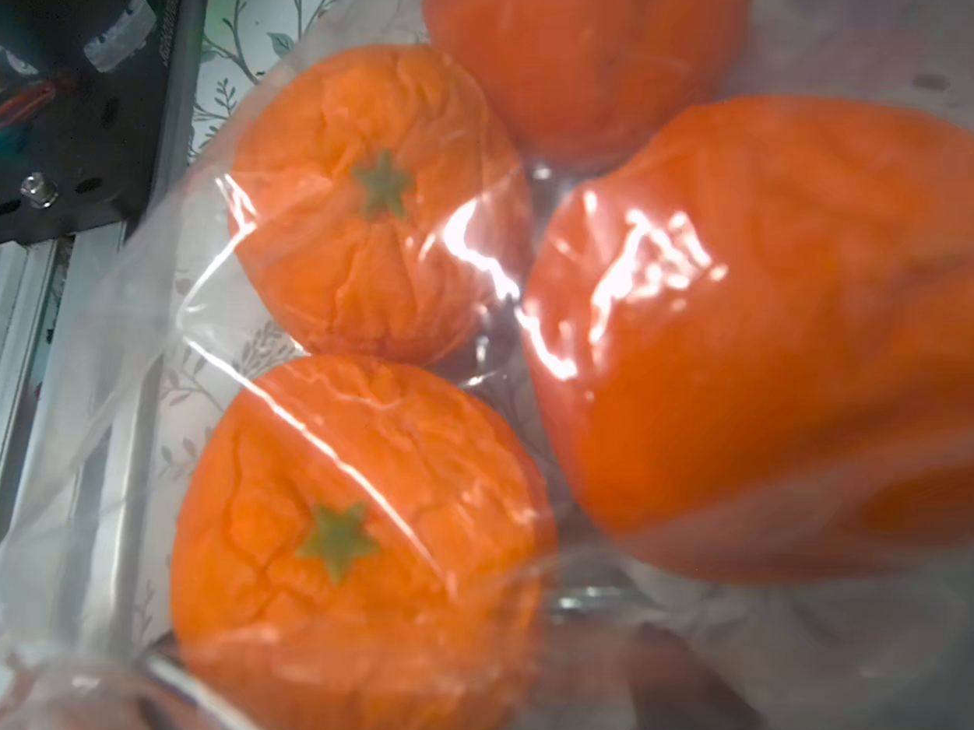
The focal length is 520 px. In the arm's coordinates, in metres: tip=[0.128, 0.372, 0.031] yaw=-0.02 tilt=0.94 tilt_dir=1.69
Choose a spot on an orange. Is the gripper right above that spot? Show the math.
Orange: at (363, 535)
Spot straight below the gripper: (444, 659)
Offset right in the image ≈ -0.007 m
Offset up in the image ≈ 0.018 m
Image right, in the arm's axes = (cos(yaw), sin(yaw)) = (cos(-0.02), sin(-0.02)) = (1.000, -0.020)
Image up, in the arm's axes = (-sin(yaw), cos(yaw)) = (0.020, 1.000)
Move = offset right × image right + offset up × image up = -0.007 × (1.000, -0.020) + 0.018 × (0.020, 1.000) = (-0.007, 0.018) m
New position = tip + move = (0.128, 0.372) + (-0.007, 0.018) = (0.121, 0.390) m
Distance to move = √((-0.007)² + 0.018²) = 0.019 m
Lined up (within 0.02 m)? 0.019 < 0.02, so yes
